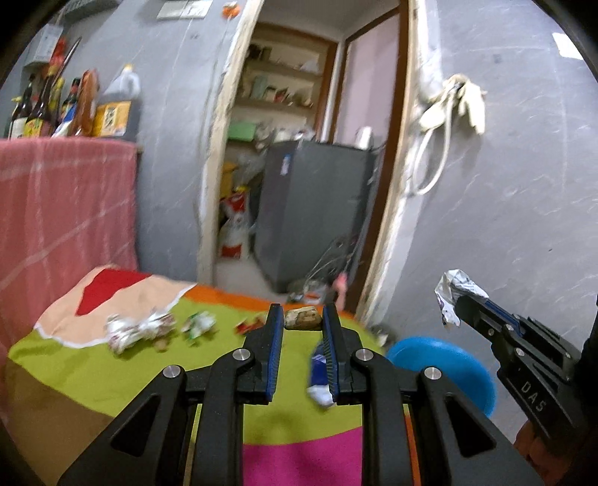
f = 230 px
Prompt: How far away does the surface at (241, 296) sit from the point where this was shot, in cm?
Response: About 38 cm

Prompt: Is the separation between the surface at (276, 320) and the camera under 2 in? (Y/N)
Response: N

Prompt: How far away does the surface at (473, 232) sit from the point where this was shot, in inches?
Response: About 25 in

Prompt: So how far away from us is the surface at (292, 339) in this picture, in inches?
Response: About 12 in

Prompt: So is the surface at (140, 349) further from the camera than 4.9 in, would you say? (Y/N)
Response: Y

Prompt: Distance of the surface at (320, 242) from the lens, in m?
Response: About 1.24 m

